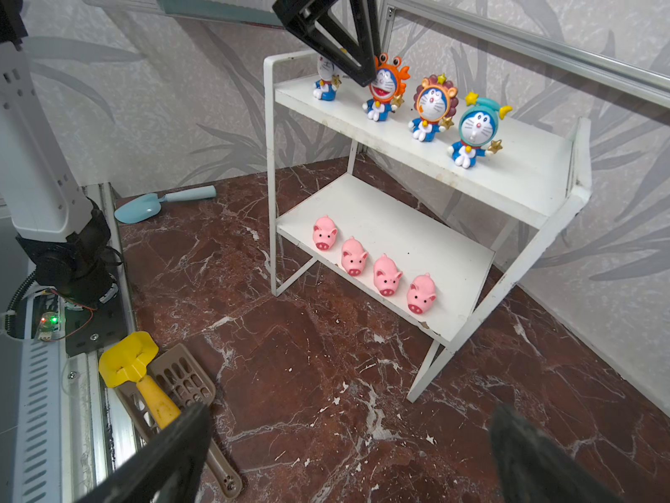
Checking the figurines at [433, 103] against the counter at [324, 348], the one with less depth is the figurines.
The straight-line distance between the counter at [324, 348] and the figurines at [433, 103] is 37.2 centimeters.
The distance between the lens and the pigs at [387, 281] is 33.8 centimeters.
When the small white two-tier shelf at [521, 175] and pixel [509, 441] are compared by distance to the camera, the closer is pixel [509, 441].
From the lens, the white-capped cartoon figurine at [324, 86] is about 28.7 centimeters away.
